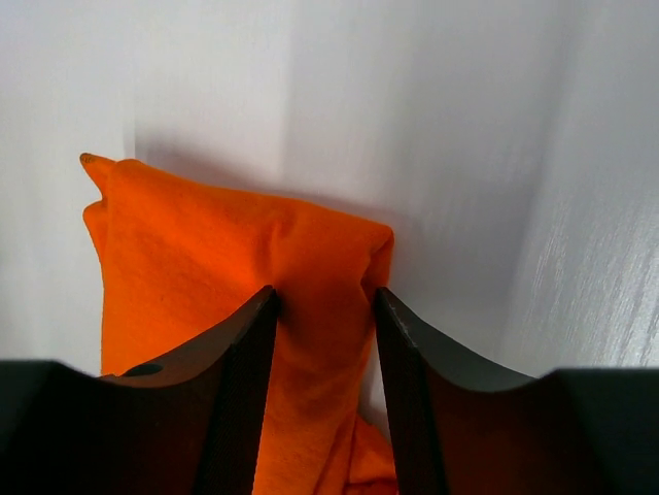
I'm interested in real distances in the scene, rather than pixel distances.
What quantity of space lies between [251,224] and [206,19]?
91mm

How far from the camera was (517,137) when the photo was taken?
118mm

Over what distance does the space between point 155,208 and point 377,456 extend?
0.421 ft

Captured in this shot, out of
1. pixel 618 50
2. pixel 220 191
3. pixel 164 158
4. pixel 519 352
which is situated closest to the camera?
pixel 618 50

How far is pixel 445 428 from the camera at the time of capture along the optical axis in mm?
64

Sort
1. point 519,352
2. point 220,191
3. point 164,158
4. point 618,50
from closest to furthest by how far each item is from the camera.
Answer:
point 618,50 < point 519,352 < point 220,191 < point 164,158

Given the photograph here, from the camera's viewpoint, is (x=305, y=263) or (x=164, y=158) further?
(x=164, y=158)

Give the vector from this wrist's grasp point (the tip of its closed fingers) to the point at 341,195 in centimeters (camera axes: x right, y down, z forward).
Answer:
(0.7, -3.7, 0.1)

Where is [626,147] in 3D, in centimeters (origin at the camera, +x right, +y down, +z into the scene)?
(7.9, -2.6, 10.6)

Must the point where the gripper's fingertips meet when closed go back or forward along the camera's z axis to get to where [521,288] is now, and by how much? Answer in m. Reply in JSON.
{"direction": "back", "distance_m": 0.024}

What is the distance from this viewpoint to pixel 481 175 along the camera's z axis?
12.5cm

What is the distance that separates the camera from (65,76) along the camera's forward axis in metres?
0.22

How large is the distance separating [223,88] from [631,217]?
5.94 inches

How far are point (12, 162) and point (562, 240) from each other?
12.55 inches

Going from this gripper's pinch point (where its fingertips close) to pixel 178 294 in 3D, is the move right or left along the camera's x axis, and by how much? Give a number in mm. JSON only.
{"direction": "left", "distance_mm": 59}

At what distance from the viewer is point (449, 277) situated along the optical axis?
0.448ft

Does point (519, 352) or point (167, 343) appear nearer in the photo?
point (519, 352)

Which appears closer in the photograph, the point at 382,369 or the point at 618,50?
the point at 618,50

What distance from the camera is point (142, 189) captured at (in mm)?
160

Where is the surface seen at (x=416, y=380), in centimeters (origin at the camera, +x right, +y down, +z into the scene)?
(1.8, 2.8, 8.6)

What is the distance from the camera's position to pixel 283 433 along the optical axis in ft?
0.49

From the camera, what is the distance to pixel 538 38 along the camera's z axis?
11.1cm

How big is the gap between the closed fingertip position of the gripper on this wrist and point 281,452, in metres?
0.06

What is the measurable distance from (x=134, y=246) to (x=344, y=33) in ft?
0.38

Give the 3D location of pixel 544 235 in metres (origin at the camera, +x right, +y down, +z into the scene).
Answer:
(0.064, -0.003, 0.120)

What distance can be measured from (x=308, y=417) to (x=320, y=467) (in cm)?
2.2

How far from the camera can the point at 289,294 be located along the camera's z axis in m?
0.14
